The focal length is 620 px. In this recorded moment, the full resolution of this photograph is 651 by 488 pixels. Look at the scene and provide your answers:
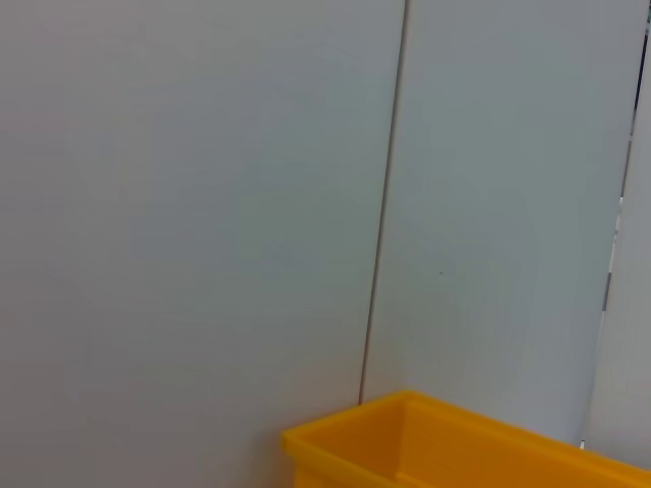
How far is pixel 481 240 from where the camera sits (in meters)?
0.501

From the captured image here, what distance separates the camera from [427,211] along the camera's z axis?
1.462ft

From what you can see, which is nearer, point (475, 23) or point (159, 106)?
point (159, 106)

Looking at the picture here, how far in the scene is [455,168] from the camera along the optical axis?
0.461m

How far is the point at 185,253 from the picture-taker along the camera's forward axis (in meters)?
0.313

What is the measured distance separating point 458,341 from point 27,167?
13.92 inches

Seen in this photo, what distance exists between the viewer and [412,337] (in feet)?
1.497

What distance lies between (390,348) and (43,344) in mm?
241

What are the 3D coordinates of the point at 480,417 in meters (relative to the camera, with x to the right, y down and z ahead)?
(0.108, 0.114, 0.416)

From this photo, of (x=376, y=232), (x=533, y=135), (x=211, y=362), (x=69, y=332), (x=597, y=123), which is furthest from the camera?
(x=597, y=123)

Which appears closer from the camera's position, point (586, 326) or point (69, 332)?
point (69, 332)

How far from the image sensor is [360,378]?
0.422 metres

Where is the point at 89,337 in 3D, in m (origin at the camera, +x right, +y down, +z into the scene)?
(-0.105, 0.041, 0.285)

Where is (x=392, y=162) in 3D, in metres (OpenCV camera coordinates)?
(0.049, -0.056, 0.411)

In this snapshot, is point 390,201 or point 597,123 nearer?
point 390,201

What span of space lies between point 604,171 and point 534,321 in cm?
18.1

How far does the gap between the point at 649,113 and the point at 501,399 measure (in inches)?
13.70

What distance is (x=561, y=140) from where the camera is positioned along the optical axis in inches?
22.28

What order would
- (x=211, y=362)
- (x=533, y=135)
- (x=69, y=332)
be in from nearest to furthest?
(x=69, y=332)
(x=211, y=362)
(x=533, y=135)

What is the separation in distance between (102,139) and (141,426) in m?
0.142

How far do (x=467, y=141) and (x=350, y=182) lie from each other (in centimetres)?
12.7

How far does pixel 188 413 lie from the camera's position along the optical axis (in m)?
0.330

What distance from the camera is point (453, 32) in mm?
434
